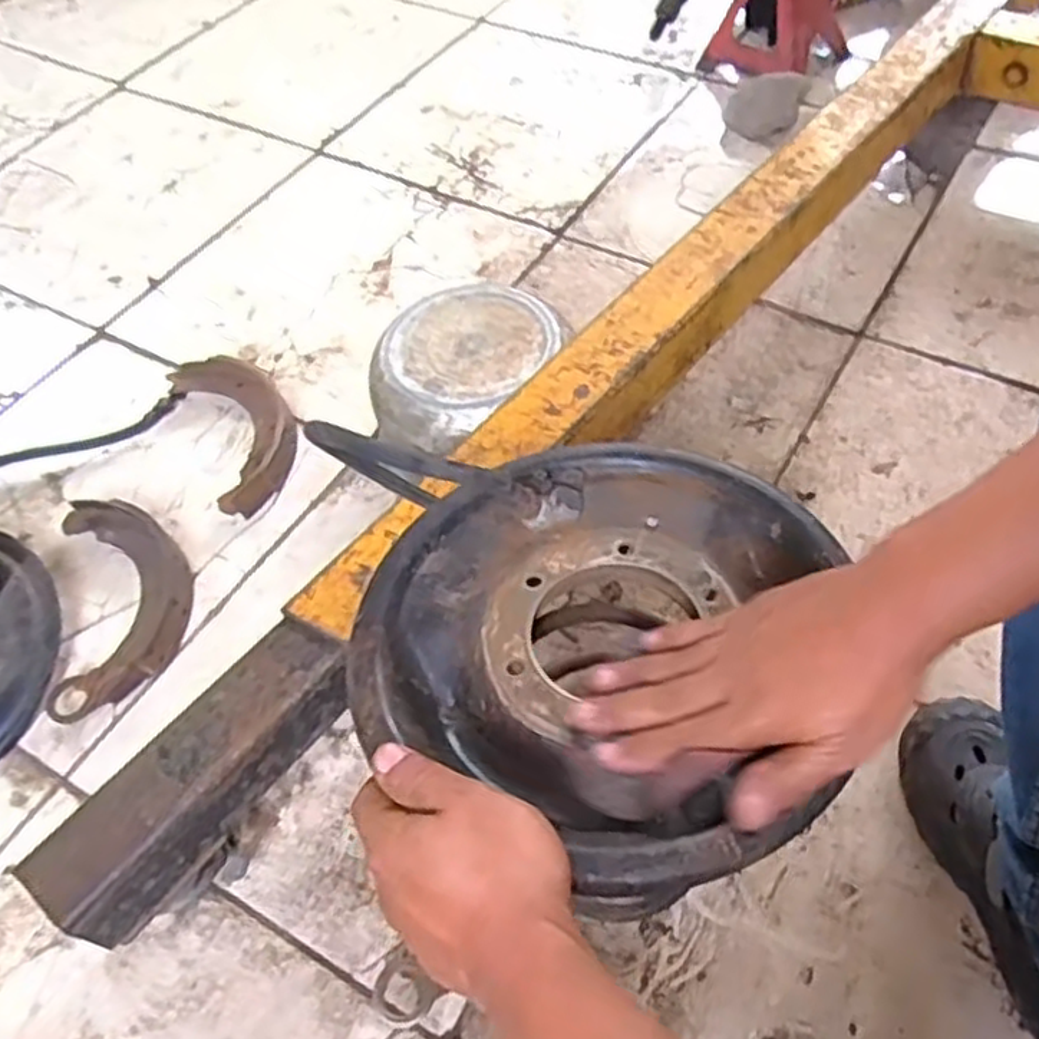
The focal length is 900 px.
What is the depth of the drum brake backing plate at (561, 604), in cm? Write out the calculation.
Edges: (381, 561), (847, 561)
Real size parallel to the image plane ~ 24.7 cm
Size in the image = 847 - 381 = 466 px
Distance from the camera = focal length * real size / size in the image = 900 * 24.7 / 466 = 47.7 cm
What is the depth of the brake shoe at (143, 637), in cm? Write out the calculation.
Edges: (94, 500), (76, 722)
Real size parallel to the image plane ~ 21.1 cm
Size in the image = sqrt((94 - 76)**2 + (722 - 500)**2) = 223 px
Distance from the camera = focal length * real size / size in the image = 900 * 21.1 / 223 = 85.2 cm
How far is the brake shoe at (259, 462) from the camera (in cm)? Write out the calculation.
Edges: (185, 363), (250, 518)
Real size parallel to the image plane ~ 18.1 cm
Size in the image = sqrt((250 - 185)**2 + (518 - 363)**2) = 168 px
Distance from the camera = focal length * real size / size in the image = 900 * 18.1 / 168 = 97.0 cm
